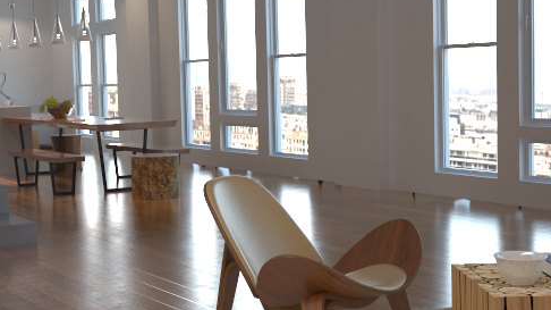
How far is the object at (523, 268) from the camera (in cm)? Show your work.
Edge pixels: (494, 256), (546, 256)
Actual size ≈ 15.5 cm
Size in the image = 546 - 494 = 52 px
Focal length ≈ 1010 px
Depth = focal length × actual size / size in the image = 1010 × 15.5 / 52 = 301.1 cm
